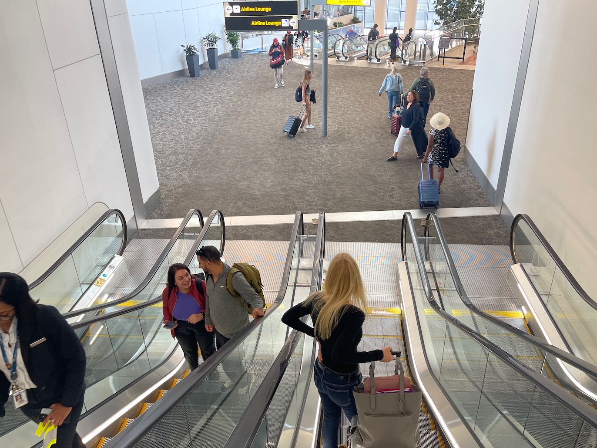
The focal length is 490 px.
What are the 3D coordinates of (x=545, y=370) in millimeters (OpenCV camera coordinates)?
(1842, 1089, 3589)

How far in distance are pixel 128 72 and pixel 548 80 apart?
20.9 ft

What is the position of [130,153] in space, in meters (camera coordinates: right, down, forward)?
(-2.73, -1.16, 7.97)

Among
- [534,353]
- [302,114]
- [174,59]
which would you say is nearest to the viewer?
[534,353]

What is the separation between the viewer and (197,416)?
2232 mm

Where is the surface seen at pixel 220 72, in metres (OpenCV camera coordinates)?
(-3.08, -5.99, 19.39)

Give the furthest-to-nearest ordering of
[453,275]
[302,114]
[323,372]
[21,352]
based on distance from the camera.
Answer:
[302,114] → [453,275] → [323,372] → [21,352]

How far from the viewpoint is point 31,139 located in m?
5.37

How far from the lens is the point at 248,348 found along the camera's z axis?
3409mm

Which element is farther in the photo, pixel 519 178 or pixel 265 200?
pixel 265 200

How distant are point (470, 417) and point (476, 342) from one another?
53 cm

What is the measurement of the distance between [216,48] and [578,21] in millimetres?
16486

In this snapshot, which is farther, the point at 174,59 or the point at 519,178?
the point at 174,59

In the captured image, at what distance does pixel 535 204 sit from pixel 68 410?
20.8 feet

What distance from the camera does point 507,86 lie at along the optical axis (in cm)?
812

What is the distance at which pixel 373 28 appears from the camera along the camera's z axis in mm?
22586

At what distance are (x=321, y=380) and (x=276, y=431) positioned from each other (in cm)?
39

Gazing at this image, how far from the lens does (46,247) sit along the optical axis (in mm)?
5484

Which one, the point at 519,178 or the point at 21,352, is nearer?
the point at 21,352

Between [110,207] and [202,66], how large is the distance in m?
14.6

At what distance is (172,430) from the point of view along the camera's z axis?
1960 millimetres

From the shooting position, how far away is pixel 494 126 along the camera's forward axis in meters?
8.73

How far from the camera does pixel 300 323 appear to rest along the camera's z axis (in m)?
2.86
